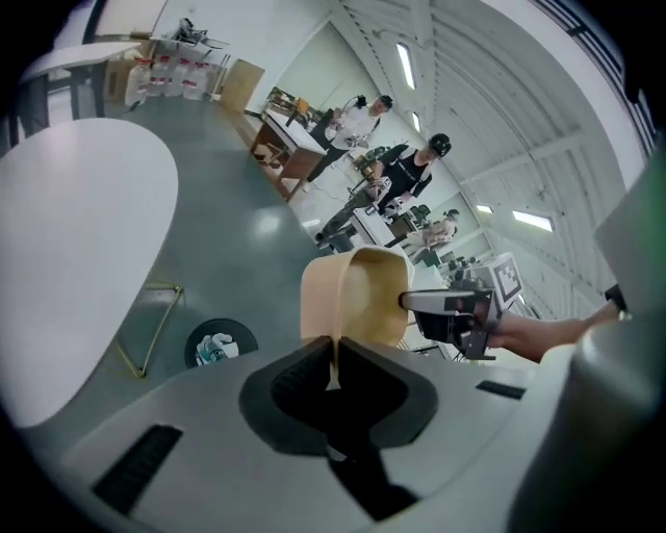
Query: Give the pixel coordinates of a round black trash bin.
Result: (221,340)
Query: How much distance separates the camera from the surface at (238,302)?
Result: 27.8 inches
